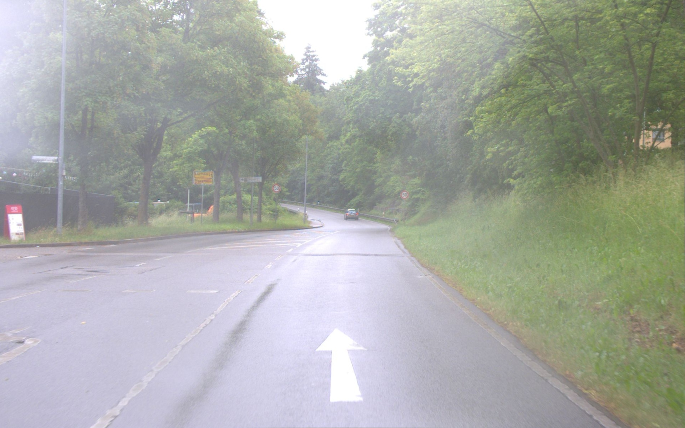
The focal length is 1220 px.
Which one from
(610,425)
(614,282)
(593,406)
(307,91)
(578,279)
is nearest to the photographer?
(610,425)

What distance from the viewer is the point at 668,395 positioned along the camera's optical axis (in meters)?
8.78

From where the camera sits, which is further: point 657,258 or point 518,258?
point 518,258

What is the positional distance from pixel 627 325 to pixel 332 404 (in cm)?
647

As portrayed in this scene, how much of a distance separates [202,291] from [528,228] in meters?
17.6

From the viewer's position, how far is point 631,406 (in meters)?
8.75

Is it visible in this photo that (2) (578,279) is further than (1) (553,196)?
No

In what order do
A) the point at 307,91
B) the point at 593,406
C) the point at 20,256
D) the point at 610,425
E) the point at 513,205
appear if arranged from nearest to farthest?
the point at 610,425 → the point at 593,406 → the point at 20,256 → the point at 513,205 → the point at 307,91

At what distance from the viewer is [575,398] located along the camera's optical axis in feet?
30.1

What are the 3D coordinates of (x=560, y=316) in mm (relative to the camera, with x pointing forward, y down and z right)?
(14877, 1294, 2681)

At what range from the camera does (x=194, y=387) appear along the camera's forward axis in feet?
31.7

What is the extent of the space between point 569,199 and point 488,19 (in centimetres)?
597

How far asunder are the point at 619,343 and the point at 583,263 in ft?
36.9

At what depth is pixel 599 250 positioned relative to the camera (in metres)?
23.5

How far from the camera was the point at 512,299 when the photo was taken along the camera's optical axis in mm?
17658

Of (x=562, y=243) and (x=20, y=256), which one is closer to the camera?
(x=562, y=243)

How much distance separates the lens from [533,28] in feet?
112

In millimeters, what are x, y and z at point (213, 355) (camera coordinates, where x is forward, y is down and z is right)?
(11694, 1385, -1216)

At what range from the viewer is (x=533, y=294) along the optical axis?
17.9 meters

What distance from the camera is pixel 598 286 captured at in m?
19.1

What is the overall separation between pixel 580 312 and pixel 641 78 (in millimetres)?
17802

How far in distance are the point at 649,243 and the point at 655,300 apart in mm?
5458

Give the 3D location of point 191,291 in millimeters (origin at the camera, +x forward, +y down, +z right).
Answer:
(18962, 1269, -2302)
